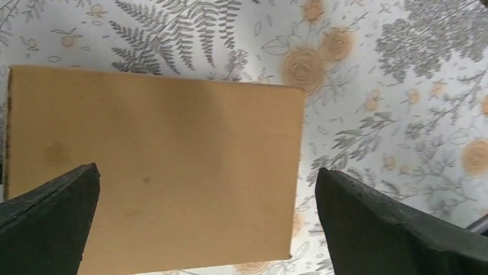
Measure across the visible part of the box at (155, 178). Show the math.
Real span ≈ 17.4 cm
Opposite edges: (5, 166), (295, 191)
Span in pixels = √((295 − 5)² + (191 − 166)²) = 291 px
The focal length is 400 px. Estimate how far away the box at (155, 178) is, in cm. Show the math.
Depth = focal length × real span ÷ span in pixels = 400 × 17.4 ÷ 291 = 23.9 cm
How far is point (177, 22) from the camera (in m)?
0.33
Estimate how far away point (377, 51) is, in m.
0.38
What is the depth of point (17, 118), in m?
0.20
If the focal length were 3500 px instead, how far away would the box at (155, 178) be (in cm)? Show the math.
Depth = focal length × real span ÷ span in pixels = 3500 × 17.4 ÷ 291 = 209.3 cm
